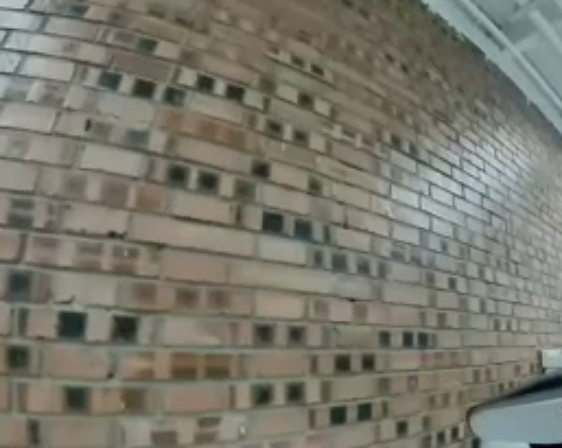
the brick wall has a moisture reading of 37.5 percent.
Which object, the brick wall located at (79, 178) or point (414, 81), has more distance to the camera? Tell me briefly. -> Point (414, 81), by depth.
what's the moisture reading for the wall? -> the wall's moisture reading is 37.5 percent.
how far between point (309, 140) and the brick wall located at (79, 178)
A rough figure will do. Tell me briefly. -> Roughly 20 in.
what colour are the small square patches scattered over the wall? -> mostly dark, nearly black
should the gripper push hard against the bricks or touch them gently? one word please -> gently
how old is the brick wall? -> i can't tell the wall's age from a photo.
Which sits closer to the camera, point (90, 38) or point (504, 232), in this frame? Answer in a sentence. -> Point (90, 38) is closest.
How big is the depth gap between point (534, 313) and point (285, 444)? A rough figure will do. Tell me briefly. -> 22 in more distance.
